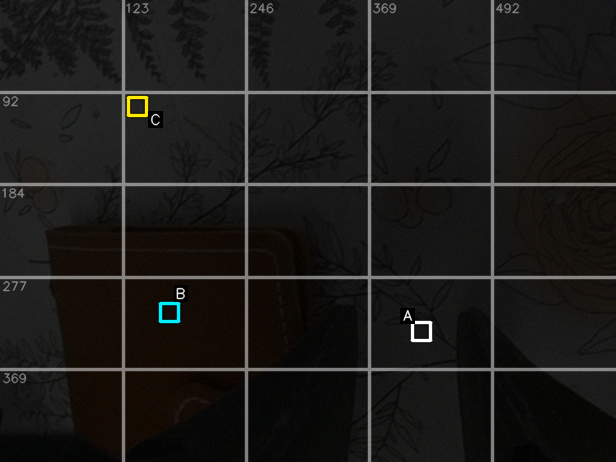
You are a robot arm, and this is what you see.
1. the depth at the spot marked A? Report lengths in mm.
155mm
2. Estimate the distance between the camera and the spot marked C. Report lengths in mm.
181mm
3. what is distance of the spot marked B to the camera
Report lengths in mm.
163mm
